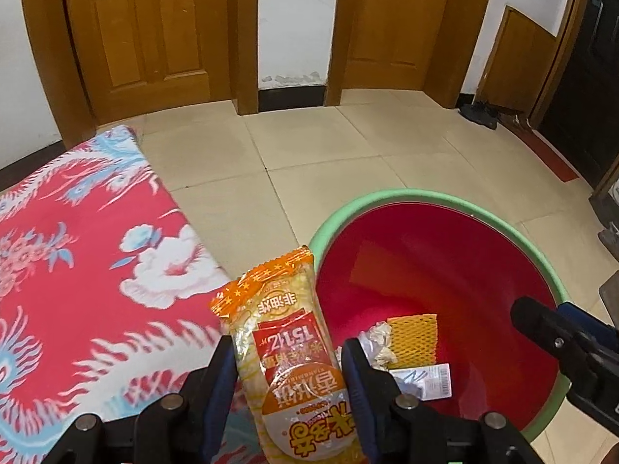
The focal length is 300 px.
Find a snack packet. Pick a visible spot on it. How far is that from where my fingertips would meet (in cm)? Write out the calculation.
Where the fingertips would meet: pixel (292, 346), depth ~ 13.1 cm
Snack packet: pixel (287, 366), depth ~ 10.3 cm
Ahead = object depth - fingertip depth = 10.3 - 13.1 = -2.8 cm
Right of the fingertips ~ -0.2 cm
Down from the fingertips ~ 0.0 cm
Distance = sqrt(ahead**2 + right**2 + down**2) = sqrt((-2.8)**2 + (-0.2)**2 + 0.0**2) = 2.8 cm
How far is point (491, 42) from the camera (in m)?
1.20
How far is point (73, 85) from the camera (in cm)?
96.8
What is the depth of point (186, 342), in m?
0.15
